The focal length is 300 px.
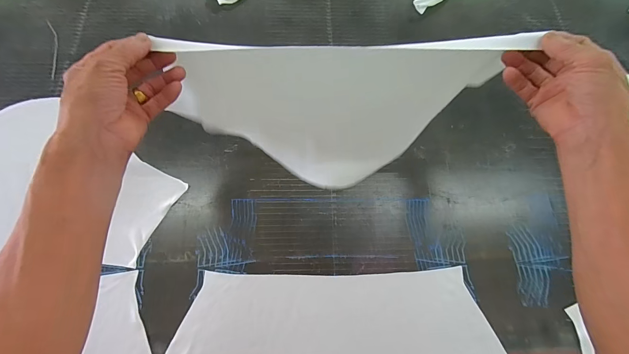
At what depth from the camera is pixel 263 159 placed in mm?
526

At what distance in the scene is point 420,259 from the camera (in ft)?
1.572

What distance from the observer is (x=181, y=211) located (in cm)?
49.4

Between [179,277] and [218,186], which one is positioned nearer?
[179,277]

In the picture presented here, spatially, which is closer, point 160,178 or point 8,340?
point 8,340

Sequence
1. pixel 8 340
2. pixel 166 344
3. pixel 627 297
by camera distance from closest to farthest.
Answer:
1. pixel 8 340
2. pixel 627 297
3. pixel 166 344

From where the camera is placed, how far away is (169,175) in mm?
510

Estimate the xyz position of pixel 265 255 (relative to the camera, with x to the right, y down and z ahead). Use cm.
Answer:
(-7.8, 12.4, 47.4)

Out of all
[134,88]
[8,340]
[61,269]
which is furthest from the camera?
[134,88]

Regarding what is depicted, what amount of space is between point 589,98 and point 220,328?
1.672 feet

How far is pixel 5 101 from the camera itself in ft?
1.834

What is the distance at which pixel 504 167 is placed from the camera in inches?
20.80

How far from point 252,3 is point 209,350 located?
0.663 metres

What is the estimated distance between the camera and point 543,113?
0.314m

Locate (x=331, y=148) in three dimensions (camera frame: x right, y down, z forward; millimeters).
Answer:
(28, -45, 482)

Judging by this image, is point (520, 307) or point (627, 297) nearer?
point (627, 297)

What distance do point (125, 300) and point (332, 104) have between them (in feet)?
1.395

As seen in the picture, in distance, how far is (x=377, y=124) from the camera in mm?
474

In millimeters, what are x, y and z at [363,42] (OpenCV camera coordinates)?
(101, -275, 611)

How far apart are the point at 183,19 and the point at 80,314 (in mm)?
593

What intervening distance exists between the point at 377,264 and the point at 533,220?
271mm

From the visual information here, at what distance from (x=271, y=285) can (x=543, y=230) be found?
44.9 cm

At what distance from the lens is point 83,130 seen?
24.7cm
